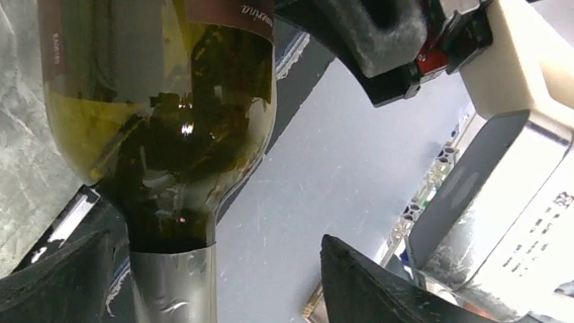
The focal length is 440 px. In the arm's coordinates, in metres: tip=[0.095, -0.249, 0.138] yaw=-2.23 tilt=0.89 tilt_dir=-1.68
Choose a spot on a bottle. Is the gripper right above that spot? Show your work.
Bottle: at (156, 22)
Spot straight below the gripper: (45, 146)
Error right in the picture ~ -0.016 m (measured in the arm's xy plane; from this camera angle, the point appears right of the landing spot)
Error up in the picture ~ 0.071 m
Picture right, in the arm's axes = (cos(yaw), sin(yaw)) = (cos(-2.23), sin(-2.23)) = (-0.612, -0.790)
Picture up, in the arm's axes = (-sin(yaw), cos(yaw)) = (0.790, -0.612)
Move = error right * picture right + error up * picture up = -0.016 * (-0.612, -0.790) + 0.071 * (0.790, -0.612) = (0.066, -0.031) m
New position = tip + move = (0.095, -0.249) + (0.066, -0.031) = (0.161, -0.280) m
Distance to move = sqrt(0.066**2 + (-0.031)**2) = 0.073 m
Lined up (within 0.02 m)? 0.073 >= 0.02, so no
